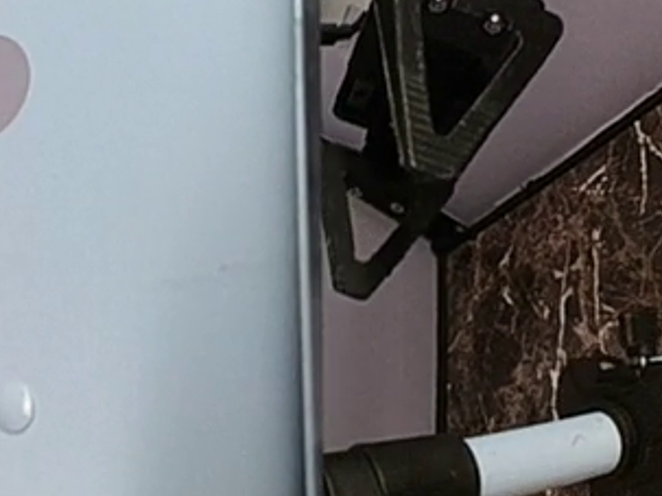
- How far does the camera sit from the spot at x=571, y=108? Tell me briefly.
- That's 83.0 centimetres.
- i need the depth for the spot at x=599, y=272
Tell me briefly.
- Its depth is about 69.5 centimetres.
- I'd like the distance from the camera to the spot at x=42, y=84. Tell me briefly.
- About 11.3 centimetres from the camera.
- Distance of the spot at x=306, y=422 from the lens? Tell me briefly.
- 9.7 centimetres, roughly.
